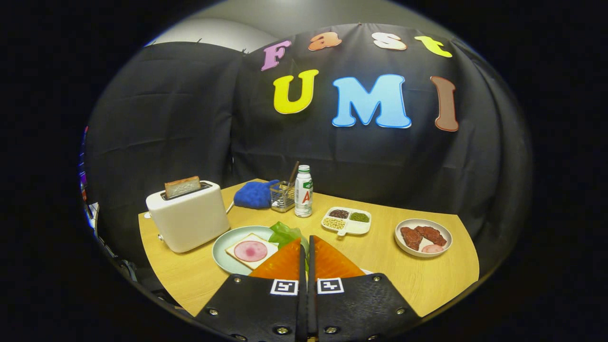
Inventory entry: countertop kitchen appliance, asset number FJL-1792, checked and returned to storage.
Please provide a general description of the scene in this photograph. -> The photograph shows a wooden table set with food and kitchen items in front of a black fabric backdrop decorated with colourful letters. A gripper with orange fingers reaches in from the bottom of the view. The wide-angle lens gives the scene a rounded frame with dark edges.
Using depth, how far is the toaster at (x=189, y=216) from the plate at (x=220, y=248) (metres)? -> 0.120
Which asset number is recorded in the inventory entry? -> The recorded asset number is FJL-1792.
Estimate how far from the lens the plate at (x=220, y=248) is. In metres, please. -> 0.305
Find the depth of the toaster at (x=189, y=216). In metres, please. -> 0.280
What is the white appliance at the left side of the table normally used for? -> Toasting bread.
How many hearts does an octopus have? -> An octopus has three hearts.
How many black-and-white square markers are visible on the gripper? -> Two markers.
Depth reading at the spot at (x=223, y=159) (metres)? -> 1.112
